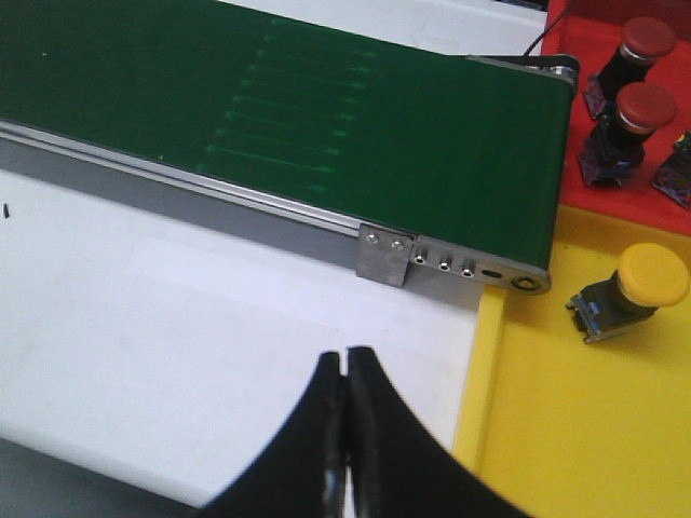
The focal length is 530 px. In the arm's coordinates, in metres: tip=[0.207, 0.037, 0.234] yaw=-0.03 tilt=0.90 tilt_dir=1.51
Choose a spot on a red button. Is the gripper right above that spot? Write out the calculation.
Red button: at (649, 37)
Spot straight below the gripper: (341, 501)
Error right in the image: about 0.220 m
Error up in the image: about 0.290 m
Image right, in the arm's axes = (cos(yaw), sin(yaw)) = (cos(-0.03), sin(-0.03)) = (1.000, -0.030)
Image up, in the arm's axes = (-sin(yaw), cos(yaw)) = (0.030, 1.000)
Move = error right * image right + error up * image up = 0.220 * (1.000, -0.030) + 0.290 * (0.030, 1.000) = (0.229, 0.283) m
Goal = tip + move = (0.207, 0.037) + (0.229, 0.283) = (0.436, 0.320) m
Length of the move = sqrt(0.229^2 + 0.283^2) = 0.364 m
Lined up (within 0.02 m)? 0.364 >= 0.02, so no
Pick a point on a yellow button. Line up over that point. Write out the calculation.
Yellow button: at (653, 274)
Spot straight below the gripper: (341, 501)
Error right in the image: about 0.170 m
Error up in the image: about 0.103 m
Image right, in the arm's axes = (cos(yaw), sin(yaw)) = (cos(-0.03), sin(-0.03)) = (1.000, -0.030)
Image up, in the arm's axes = (-sin(yaw), cos(yaw)) = (0.030, 1.000)
Move = error right * image right + error up * image up = 0.170 * (1.000, -0.030) + 0.103 * (0.030, 1.000) = (0.173, 0.098) m
Goal = tip + move = (0.207, 0.037) + (0.173, 0.098) = (0.380, 0.135) m
Length of the move = sqrt(0.173^2 + 0.098^2) = 0.199 m
Lined up already (within 0.02 m)? 0.199 >= 0.02, so no
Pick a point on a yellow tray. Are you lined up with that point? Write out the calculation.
Yellow tray: at (574, 428)
Spot straight below the gripper: (341, 501)
Error right in the image: about 0.142 m
Error up in the image: about 0.038 m
Image right, in the arm's axes = (cos(yaw), sin(yaw)) = (cos(-0.03), sin(-0.03)) = (1.000, -0.030)
Image up, in the arm's axes = (-sin(yaw), cos(yaw)) = (0.030, 1.000)
Move = error right * image right + error up * image up = 0.142 * (1.000, -0.030) + 0.038 * (0.030, 1.000) = (0.143, 0.034) m
Goal = tip + move = (0.207, 0.037) + (0.143, 0.034) = (0.350, 0.071) m
Length of the move = sqrt(0.143^2 + 0.034^2) = 0.147 m
Lined up (within 0.02 m)? 0.147 >= 0.02, so no
